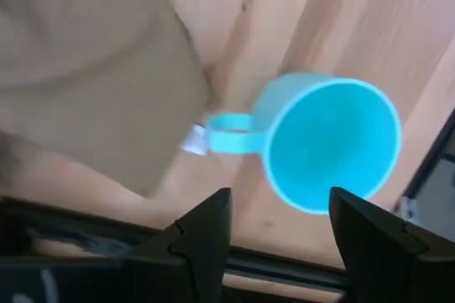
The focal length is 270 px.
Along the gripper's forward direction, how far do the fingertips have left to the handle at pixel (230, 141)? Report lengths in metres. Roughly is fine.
The handle at pixel (230, 141): 0.06 m.

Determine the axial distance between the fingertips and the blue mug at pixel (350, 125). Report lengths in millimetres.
103 mm along the approach axis.

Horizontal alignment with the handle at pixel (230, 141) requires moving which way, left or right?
Confirmed: left.

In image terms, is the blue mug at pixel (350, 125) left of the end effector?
no

